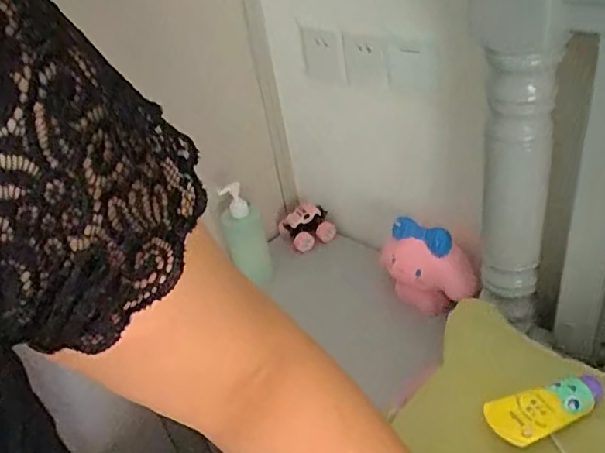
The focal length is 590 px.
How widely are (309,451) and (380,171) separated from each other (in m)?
0.771

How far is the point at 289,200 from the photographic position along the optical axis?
117.9 centimetres

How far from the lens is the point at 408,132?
976mm

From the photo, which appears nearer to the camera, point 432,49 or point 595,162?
point 595,162

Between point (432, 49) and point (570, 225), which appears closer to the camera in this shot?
point (570, 225)

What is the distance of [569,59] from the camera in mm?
625

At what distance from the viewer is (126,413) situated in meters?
1.256

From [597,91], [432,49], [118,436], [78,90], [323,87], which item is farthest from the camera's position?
[118,436]

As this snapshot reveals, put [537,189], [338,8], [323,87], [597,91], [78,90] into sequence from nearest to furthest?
[78,90] < [597,91] < [537,189] < [338,8] < [323,87]

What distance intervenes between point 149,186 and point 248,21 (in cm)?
88.4

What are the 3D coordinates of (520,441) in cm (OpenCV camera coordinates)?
(19.7, 19.5, 52.9)

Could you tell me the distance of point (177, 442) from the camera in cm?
123.8

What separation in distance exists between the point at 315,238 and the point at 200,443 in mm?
502

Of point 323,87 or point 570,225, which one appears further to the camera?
point 323,87

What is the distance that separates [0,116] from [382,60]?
792mm

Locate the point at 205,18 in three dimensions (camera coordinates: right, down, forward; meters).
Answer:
(-0.173, -0.373, 1.051)

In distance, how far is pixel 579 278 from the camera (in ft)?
2.375

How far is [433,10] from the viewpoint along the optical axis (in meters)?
0.766

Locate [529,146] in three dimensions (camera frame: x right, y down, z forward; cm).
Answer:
(26.1, -9.2, 67.0)

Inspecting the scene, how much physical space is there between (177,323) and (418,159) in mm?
775

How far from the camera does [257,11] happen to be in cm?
101.7

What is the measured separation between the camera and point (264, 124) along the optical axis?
1120mm

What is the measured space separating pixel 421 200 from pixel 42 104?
0.924 meters
